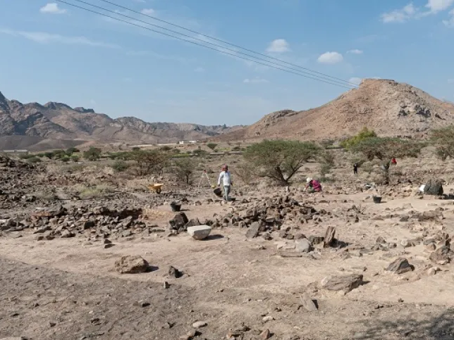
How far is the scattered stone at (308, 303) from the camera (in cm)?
589.5
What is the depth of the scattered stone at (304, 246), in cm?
875.0
